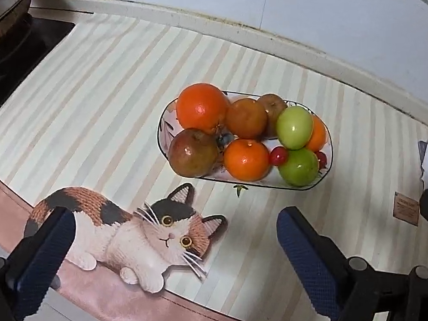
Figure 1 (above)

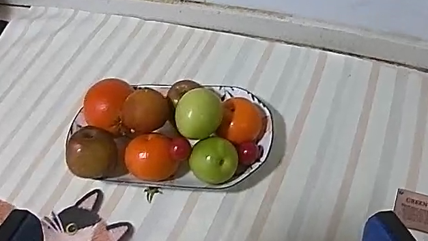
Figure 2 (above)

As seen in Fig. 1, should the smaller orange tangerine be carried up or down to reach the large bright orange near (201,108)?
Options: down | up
up
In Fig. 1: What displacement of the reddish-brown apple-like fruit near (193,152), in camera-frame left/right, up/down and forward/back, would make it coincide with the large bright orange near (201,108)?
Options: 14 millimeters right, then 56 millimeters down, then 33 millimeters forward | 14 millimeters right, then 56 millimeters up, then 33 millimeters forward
14 millimeters right, then 56 millimeters up, then 33 millimeters forward
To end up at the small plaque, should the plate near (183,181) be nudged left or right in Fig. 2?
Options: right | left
right
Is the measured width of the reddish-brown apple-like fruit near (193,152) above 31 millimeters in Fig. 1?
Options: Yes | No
Yes
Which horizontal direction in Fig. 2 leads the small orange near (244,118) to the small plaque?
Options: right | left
right
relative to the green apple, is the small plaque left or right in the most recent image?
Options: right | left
right
